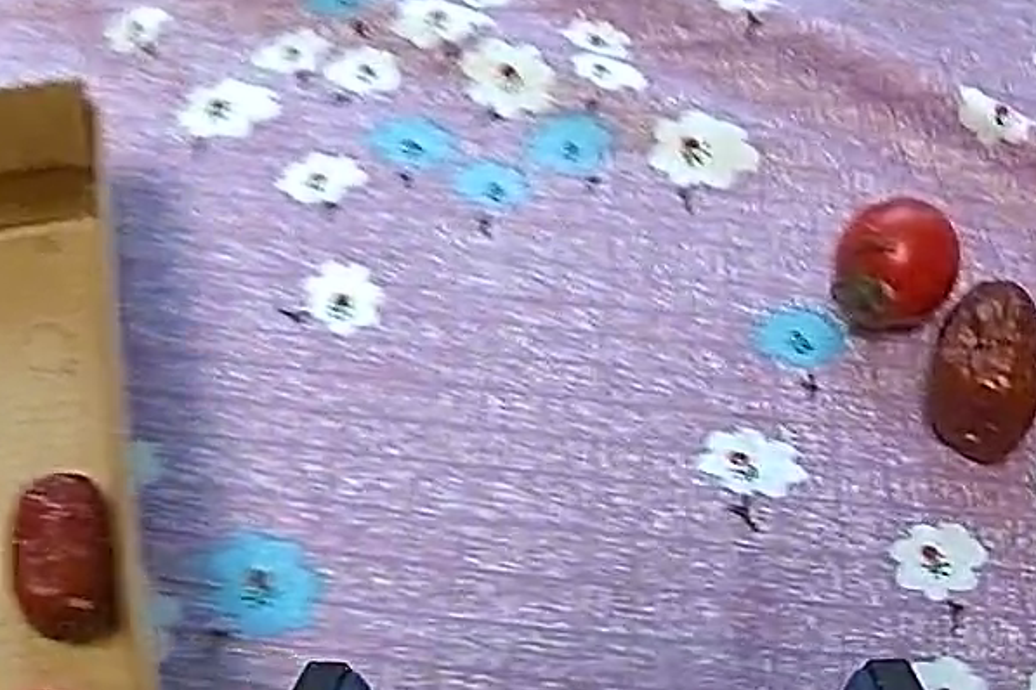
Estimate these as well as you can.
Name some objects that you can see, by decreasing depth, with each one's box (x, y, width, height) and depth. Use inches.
red tomato: [833, 198, 128, 135]; 9.1 in
dried red date: [10, 472, 108, 171]; 6.8 in

